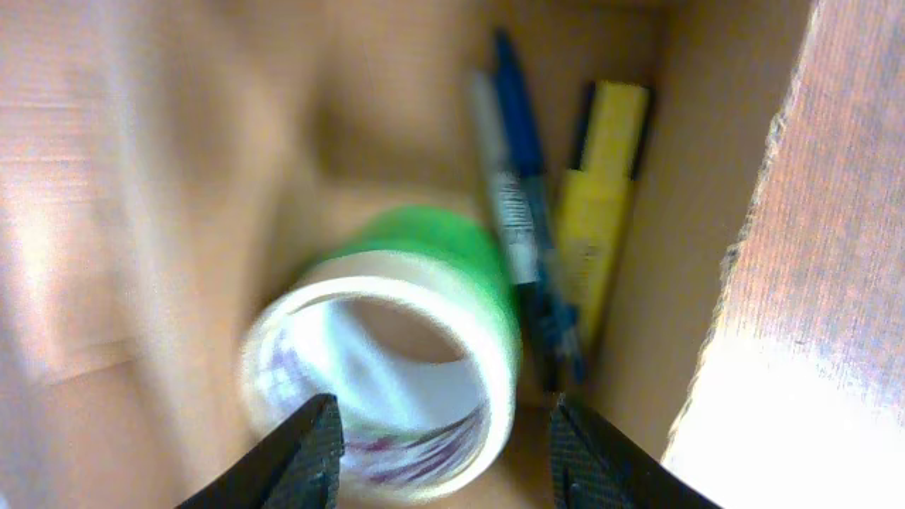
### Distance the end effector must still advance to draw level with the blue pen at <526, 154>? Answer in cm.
11 centimeters

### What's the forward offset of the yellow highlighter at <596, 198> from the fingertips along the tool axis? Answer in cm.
10 centimeters

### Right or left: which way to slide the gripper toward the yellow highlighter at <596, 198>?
Right

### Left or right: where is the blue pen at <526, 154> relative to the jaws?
Right

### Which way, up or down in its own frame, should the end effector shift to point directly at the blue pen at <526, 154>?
Up

